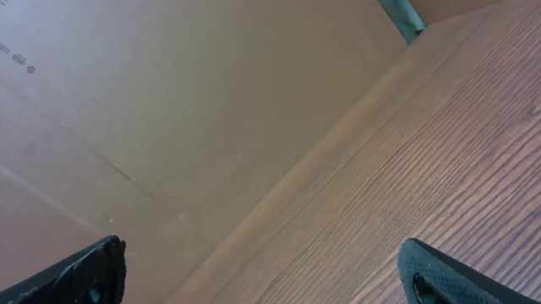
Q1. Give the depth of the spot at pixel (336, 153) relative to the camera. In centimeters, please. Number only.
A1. 53

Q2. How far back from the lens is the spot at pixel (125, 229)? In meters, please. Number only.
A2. 0.60

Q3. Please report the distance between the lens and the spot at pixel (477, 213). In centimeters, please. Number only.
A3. 25

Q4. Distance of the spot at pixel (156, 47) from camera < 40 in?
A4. Yep.

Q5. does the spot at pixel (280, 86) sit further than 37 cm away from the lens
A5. Yep.

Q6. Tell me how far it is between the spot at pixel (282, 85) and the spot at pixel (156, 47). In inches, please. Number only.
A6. 11

